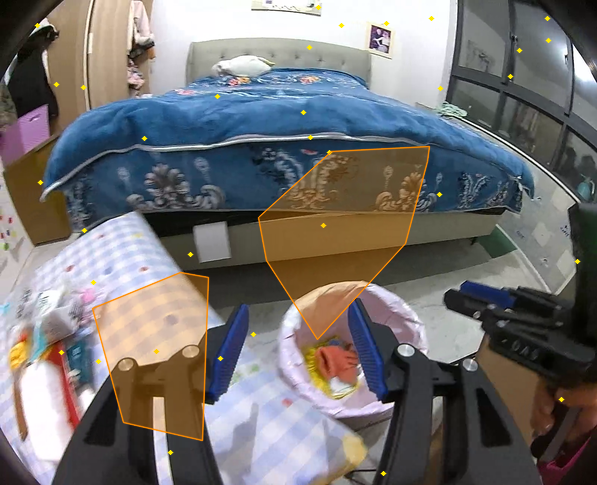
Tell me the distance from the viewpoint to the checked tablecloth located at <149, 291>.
22.5 cm
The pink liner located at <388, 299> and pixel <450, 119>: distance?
207.4 cm
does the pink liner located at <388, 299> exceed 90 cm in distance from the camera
No
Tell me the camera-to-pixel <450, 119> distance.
149.7 cm
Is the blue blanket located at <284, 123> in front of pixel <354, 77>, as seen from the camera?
Yes
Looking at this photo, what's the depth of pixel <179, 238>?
50.6 cm
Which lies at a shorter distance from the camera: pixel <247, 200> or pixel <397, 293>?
Pixel <247, 200>
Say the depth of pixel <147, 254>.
27.8 cm
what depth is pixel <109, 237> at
28.0 cm
